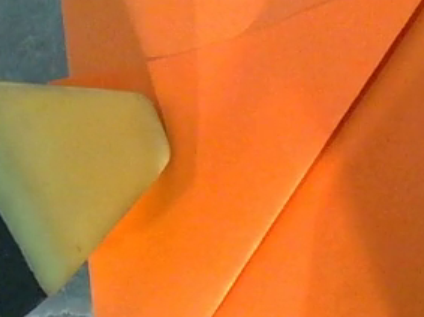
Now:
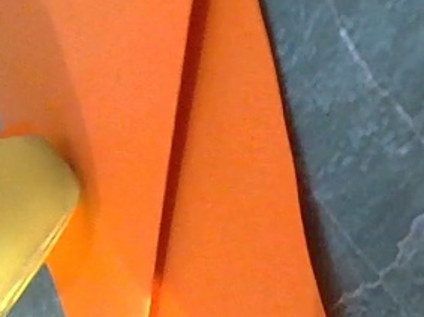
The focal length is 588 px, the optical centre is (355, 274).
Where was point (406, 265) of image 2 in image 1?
out of view
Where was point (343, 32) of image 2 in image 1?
out of view
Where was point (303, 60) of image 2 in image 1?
out of view
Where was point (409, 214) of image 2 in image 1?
out of view
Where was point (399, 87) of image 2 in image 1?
out of view
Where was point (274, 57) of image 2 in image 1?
out of view
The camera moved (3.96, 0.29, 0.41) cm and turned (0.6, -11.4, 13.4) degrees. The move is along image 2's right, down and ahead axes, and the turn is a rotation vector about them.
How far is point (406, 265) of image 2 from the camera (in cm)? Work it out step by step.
In image 1: out of view, so can't triangulate
Depth by eye ≈ 7.4 cm
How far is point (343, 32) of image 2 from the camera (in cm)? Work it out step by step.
In image 1: out of view, so can't triangulate
Depth by eye ≈ 7.0 cm
